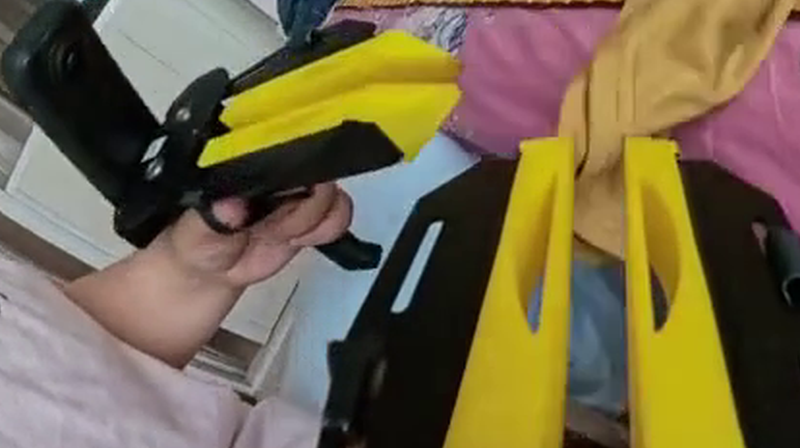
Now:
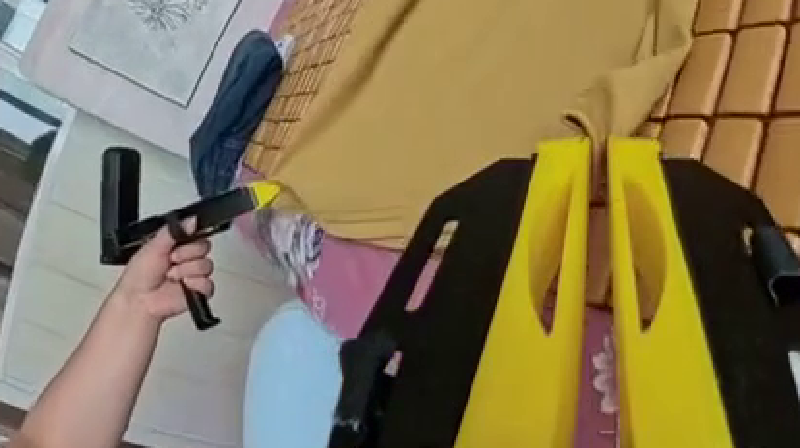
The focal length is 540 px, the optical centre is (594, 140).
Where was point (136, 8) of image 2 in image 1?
out of view
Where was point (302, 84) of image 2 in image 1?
out of view
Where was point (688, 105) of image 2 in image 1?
out of view
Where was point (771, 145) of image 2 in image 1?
out of view
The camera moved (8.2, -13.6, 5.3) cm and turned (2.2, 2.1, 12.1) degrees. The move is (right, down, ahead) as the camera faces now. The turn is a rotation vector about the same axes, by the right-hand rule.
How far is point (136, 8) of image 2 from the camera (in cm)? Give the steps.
In image 1: out of view, so can't triangulate
Depth: about 96.1 cm
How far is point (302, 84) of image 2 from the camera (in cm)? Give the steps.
In image 1: out of view, so can't triangulate
Depth: about 66.9 cm
